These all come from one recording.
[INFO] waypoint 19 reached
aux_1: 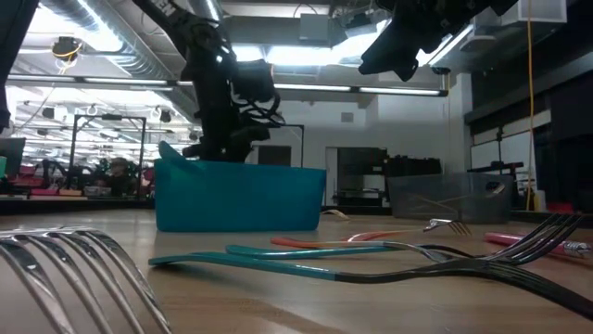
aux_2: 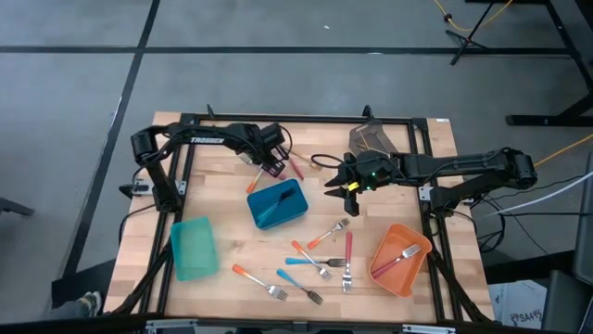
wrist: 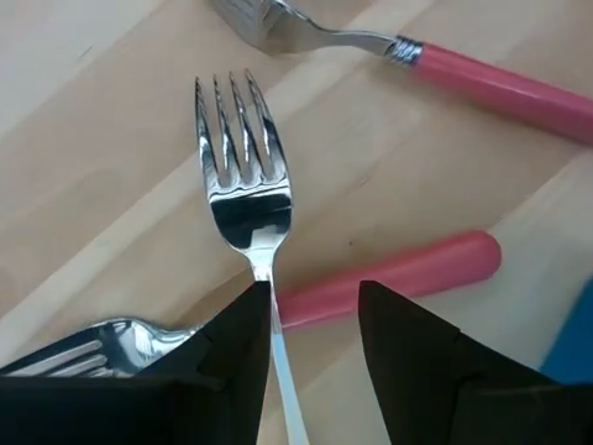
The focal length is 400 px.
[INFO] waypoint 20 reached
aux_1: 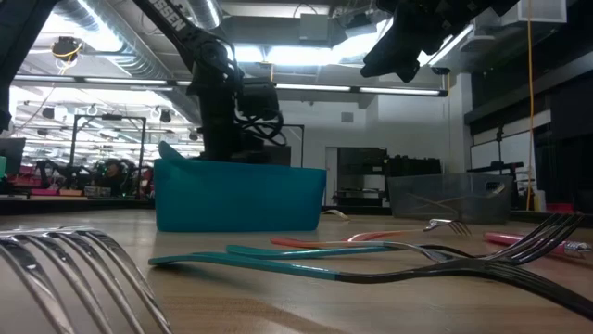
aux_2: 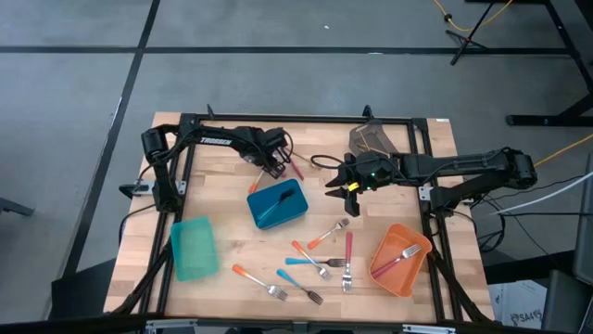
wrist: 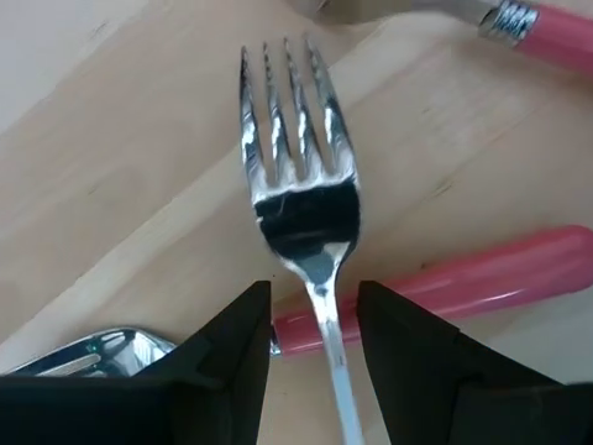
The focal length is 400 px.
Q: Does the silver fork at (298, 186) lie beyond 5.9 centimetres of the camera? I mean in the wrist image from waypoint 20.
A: Yep.
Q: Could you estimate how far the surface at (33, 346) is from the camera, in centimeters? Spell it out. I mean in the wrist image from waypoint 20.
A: Twelve centimetres.
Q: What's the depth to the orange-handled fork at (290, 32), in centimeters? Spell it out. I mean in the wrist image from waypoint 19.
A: Fourteen centimetres.
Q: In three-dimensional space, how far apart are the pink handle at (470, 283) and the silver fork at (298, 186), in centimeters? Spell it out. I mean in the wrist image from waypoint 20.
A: Six centimetres.
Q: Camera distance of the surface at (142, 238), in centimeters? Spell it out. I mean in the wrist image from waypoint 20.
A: Twelve centimetres.
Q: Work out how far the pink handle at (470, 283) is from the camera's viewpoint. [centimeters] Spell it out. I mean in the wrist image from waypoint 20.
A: Twelve centimetres.
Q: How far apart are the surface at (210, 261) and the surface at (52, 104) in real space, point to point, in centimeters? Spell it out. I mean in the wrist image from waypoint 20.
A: Seven centimetres.
